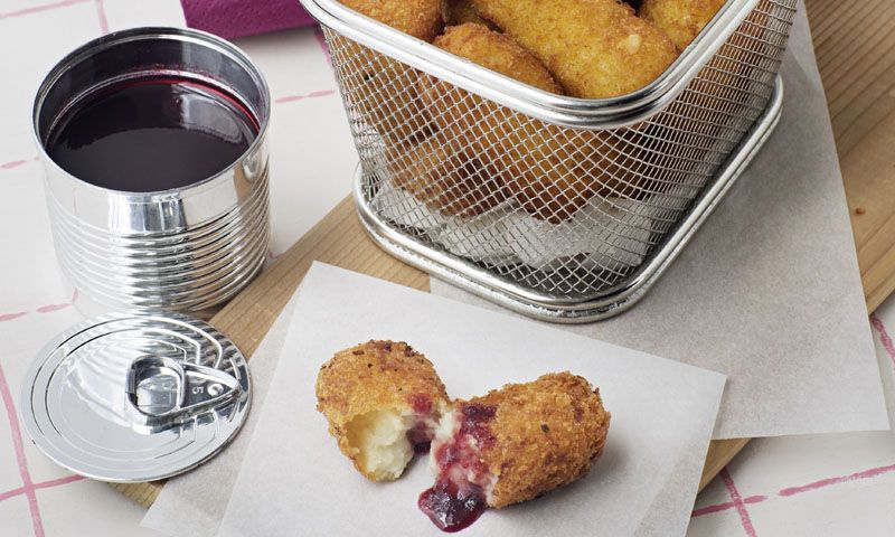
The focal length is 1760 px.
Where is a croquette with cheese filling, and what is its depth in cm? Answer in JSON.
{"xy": [514, 445], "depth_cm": 48.6}
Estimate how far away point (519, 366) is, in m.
0.532
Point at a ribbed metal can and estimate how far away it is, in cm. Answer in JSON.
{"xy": [171, 220], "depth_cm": 52.1}
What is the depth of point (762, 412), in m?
0.522
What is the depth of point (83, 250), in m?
0.539
